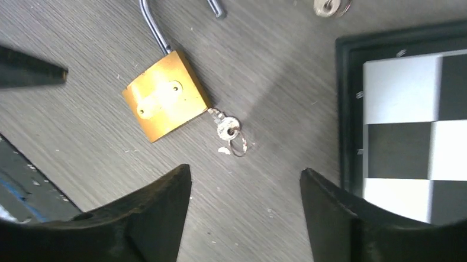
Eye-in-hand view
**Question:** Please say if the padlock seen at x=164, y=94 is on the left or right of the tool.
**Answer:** Left.

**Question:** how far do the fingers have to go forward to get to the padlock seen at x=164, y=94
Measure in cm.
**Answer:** 7 centimetres.

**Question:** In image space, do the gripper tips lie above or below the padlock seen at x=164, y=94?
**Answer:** Below.

